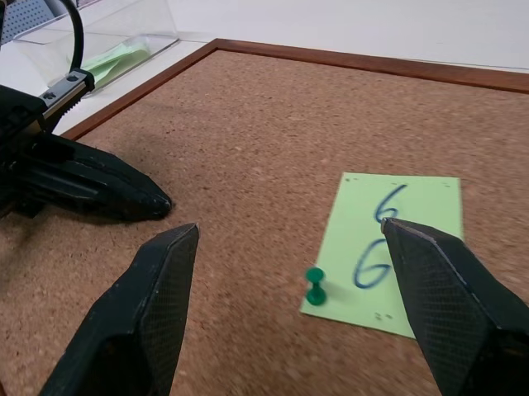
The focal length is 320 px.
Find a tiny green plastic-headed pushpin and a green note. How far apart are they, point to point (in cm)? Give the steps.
Tiny green plastic-headed pushpin: at (316, 296), depth ≈ 11.7 cm
Green note: at (362, 292), depth ≈ 11.6 cm
Offset in the image plane ≈ 1.7 cm
Depth offset = 11.7 - 11.6 = 0.1 cm
Distance = √(offset in the image plane² + depth offset²) = √(1.7² + 0.1²) = 1.7 cm
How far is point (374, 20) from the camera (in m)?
0.304
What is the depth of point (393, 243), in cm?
9.6
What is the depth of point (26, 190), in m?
0.164
